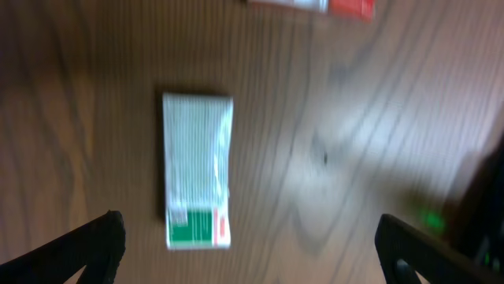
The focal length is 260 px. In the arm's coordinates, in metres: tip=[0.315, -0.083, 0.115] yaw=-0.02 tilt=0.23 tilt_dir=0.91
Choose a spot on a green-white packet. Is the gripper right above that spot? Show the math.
Green-white packet: at (197, 170)
Going straight down, the gripper lands at: (231, 155)
Offset right in the image ≈ -0.025 m
Offset up in the image ≈ -0.009 m
Image right, in the arm's axes = (cos(yaw), sin(yaw)) = (cos(-0.02), sin(-0.02)) = (1.000, -0.020)
Image up, in the arm's axes = (-sin(yaw), cos(yaw)) = (0.020, 1.000)
Move = offset right · image right + offset up · image up = -0.025 · (1.000, -0.020) + (-0.009) · (0.020, 1.000) = (-0.025, -0.008) m
New position = tip + move = (0.315, -0.083) + (-0.025, -0.008) = (0.290, -0.091) m
Distance to move = √((-0.025)² + (-0.008)²) = 0.026 m
Lined up (within 0.02 m)? 0.026 ≥ 0.02, so no
